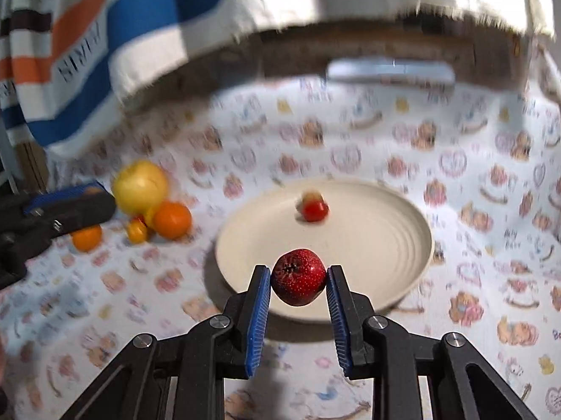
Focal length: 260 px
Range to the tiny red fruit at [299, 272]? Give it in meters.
0.116 m.
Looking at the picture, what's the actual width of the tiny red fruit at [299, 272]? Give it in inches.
1.0 in.
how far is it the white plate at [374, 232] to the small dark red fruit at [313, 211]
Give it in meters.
0.066 m.
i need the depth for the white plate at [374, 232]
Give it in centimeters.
24.6 cm.
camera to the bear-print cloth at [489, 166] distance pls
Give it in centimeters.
24.1 cm.
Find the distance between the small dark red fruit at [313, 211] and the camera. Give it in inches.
10.6 in.
